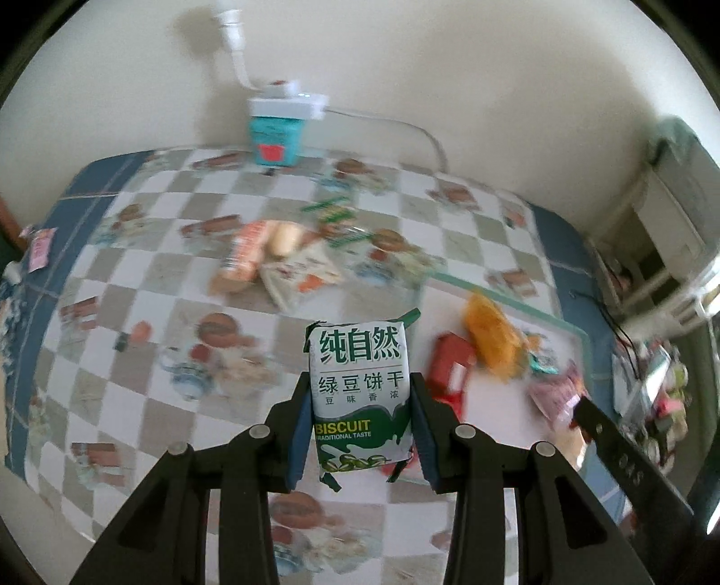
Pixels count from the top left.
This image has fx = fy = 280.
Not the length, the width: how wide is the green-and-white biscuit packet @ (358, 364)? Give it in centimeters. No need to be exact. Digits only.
4
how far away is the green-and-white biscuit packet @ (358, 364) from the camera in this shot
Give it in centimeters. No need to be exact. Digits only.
11
